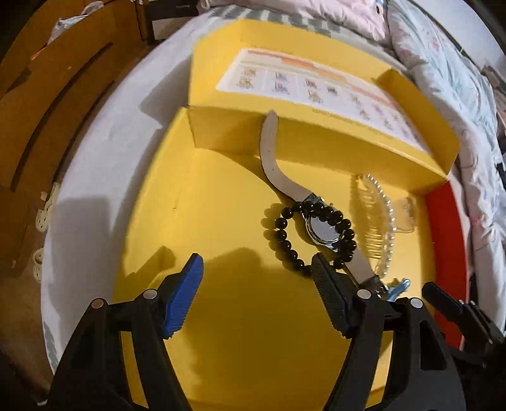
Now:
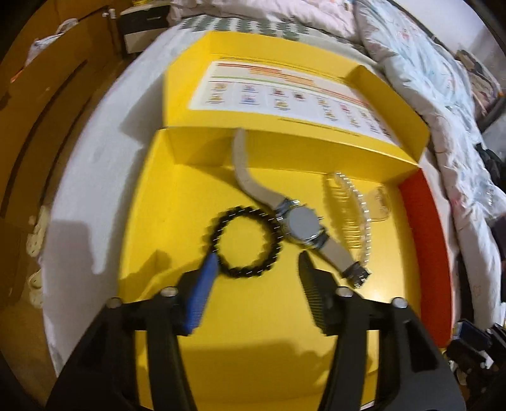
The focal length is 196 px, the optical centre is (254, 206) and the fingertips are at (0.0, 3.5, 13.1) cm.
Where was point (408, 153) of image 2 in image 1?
[438, 163]
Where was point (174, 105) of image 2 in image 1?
[200, 85]
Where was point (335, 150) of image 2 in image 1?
[367, 150]
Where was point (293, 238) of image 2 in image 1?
[313, 239]
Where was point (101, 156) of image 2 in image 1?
[117, 135]
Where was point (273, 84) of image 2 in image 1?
[306, 76]
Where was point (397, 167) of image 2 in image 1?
[426, 176]
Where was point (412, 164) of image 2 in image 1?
[441, 176]
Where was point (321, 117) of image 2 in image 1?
[354, 114]
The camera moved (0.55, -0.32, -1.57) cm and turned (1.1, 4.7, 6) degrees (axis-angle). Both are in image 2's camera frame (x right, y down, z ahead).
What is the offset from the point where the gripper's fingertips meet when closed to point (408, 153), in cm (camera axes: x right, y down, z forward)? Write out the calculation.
Match in image 1: (438, 163)
Lens distortion: too large to triangulate
Depth by eye ~ 20.8 cm
Right of the camera ~ 22.1 cm
Down from the camera ~ -7.6 cm
Offset = (right, down, depth) - fingertips = (22.1, -7.6, 20.8) - (0.0, 3.5, 13.1) = (22.1, -11.1, 7.7) cm
If I closed now, would that point be between the fingertips? no
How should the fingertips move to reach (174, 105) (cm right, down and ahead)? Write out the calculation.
Match in image 1: (200, 85)
Lens distortion: too large to triangulate
Depth by eye ~ 16.1 cm
Right of the camera ~ -7.7 cm
Down from the camera ~ -9.7 cm
Offset = (right, down, depth) - fingertips = (-7.7, -9.7, 16.1) - (0.0, 3.5, 13.1) = (-7.7, -13.2, 3.0) cm
If I closed now, would that point be between the fingertips? no
